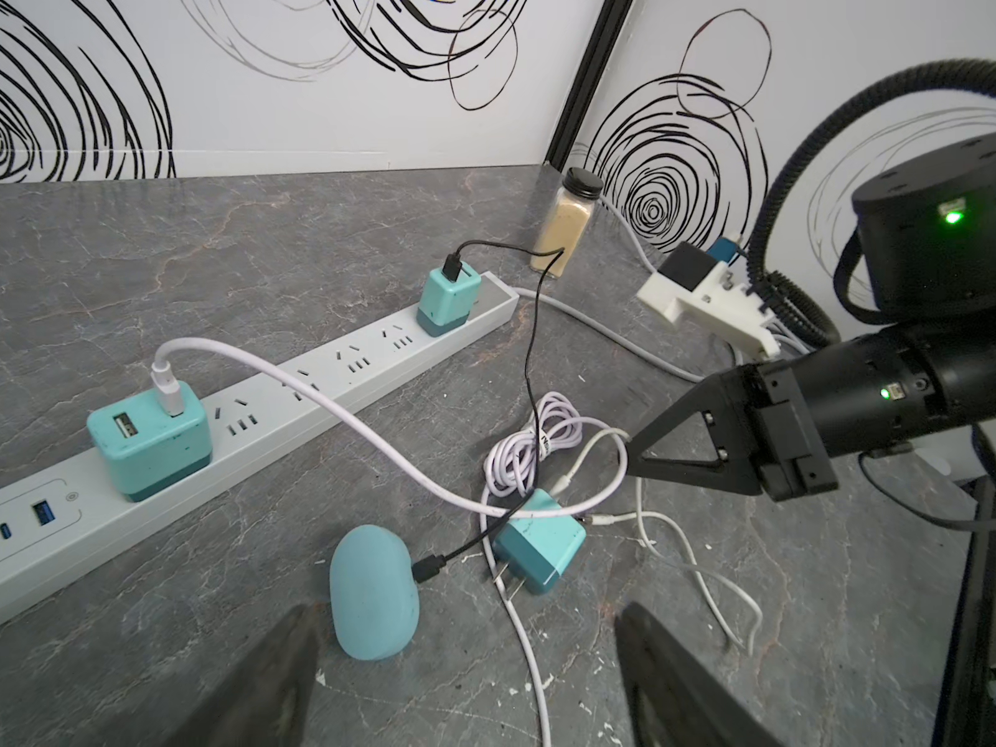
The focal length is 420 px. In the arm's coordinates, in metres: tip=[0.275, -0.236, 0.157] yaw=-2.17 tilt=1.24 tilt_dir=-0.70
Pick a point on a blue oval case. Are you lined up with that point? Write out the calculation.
Blue oval case: pixel (375, 592)
Going straight down, the gripper lands at: (373, 713)
Gap right in the image ≈ -0.010 m
Gap up in the image ≈ 0.041 m
Image right, in the arm's axes = (cos(yaw), sin(yaw)) = (cos(-2.17), sin(-2.17)) = (-0.564, -0.826)
Image up, in the arm's axes = (-sin(yaw), cos(yaw)) = (0.826, -0.564)
Move = gap right · image right + gap up · image up = -0.010 · (-0.564, -0.826) + 0.041 · (0.826, -0.564) = (0.040, -0.015) m
Goal = tip + move = (0.275, -0.236) + (0.040, -0.015) = (0.315, -0.251) m
Length of the move = √(0.040² + (-0.015)²) = 0.043 m
Lined up (within 0.02 m)? 0.043 ≥ 0.02, so no
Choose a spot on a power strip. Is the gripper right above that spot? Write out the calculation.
Power strip: pixel (257, 427)
Going straight down, the gripper lands at: (373, 713)
Gap right in the image ≈ -0.090 m
Gap up in the image ≈ 0.120 m
Image right, in the arm's axes = (cos(yaw), sin(yaw)) = (cos(-2.17), sin(-2.17)) = (-0.564, -0.826)
Image up, in the arm's axes = (-sin(yaw), cos(yaw)) = (0.826, -0.564)
Move = gap right · image right + gap up · image up = -0.090 · (-0.564, -0.826) + 0.120 · (0.826, -0.564) = (0.150, 0.007) m
Goal = tip + move = (0.275, -0.236) + (0.150, 0.007) = (0.425, -0.229) m
Length of the move = √(0.150² + 0.007²) = 0.150 m
Lined up (within 0.02 m)? 0.150 ≥ 0.02, so no
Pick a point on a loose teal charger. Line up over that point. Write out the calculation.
Loose teal charger: pixel (543, 549)
Going straight down, the gripper lands at: (373, 713)
Gap right in the image ≈ 0.085 m
Gap up in the image ≈ 0.071 m
Image right, in the arm's axes = (cos(yaw), sin(yaw)) = (cos(-2.17), sin(-2.17)) = (-0.564, -0.826)
Image up, in the arm's axes = (-sin(yaw), cos(yaw)) = (0.826, -0.564)
Move = gap right · image right + gap up · image up = 0.085 · (-0.564, -0.826) + 0.071 · (0.826, -0.564) = (0.011, -0.110) m
Goal = tip + move = (0.275, -0.236) + (0.011, -0.110) = (0.286, -0.346) m
Length of the move = √(0.011² + (-0.110)²) = 0.111 m
Lined up before the move (within 0.02 m)? 0.111 ≥ 0.02, so no
